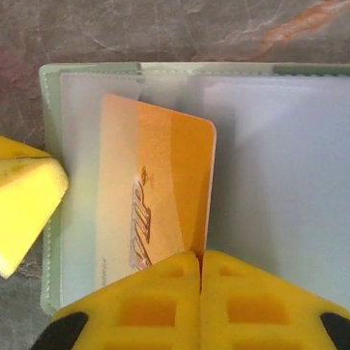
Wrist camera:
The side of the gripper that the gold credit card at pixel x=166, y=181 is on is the left.
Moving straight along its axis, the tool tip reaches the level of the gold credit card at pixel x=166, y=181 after 2.0 centimetres.
